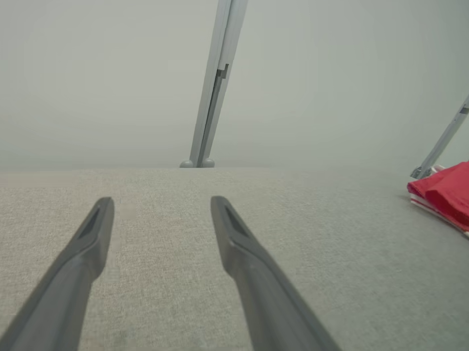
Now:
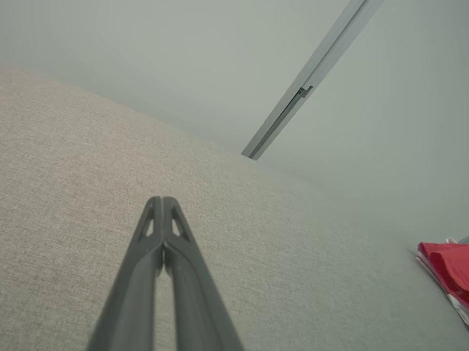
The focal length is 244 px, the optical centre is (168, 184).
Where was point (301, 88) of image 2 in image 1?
[218, 70]
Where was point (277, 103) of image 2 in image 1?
[201, 94]
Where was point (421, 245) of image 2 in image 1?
[410, 186]
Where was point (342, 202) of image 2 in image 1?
[309, 173]
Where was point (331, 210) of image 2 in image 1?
[301, 192]
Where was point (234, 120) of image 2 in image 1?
[166, 128]
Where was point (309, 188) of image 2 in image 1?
[267, 176]
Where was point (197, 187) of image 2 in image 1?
[118, 259]
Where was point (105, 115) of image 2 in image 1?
out of view
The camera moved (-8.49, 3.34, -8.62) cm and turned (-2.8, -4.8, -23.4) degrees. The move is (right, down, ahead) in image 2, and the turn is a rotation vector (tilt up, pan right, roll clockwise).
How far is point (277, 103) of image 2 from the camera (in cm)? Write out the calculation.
Match in image 1: (201, 94)
Lens distortion: small
With the camera's turn undone = (201, 94) rotated by (2.8, 4.8, 23.4) degrees = (259, 104)
Shift in x = 259 - 277 = -18 px
Pixels from centre = 259 - 168 = 91 px
Depth = (focal length · move right - pixels from centre · move ahead) / shift = (244 · (-8.49) - 91 · (-8.62)) / (-18) = (-2071.56 - (-784.42)) / (-18) = -1287.14 / (-18) = 71.5 cm
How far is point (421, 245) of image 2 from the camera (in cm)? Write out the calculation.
Match in image 1: (410, 186)
Lens distortion: too large to triangulate
Depth ≈ 45.3 cm
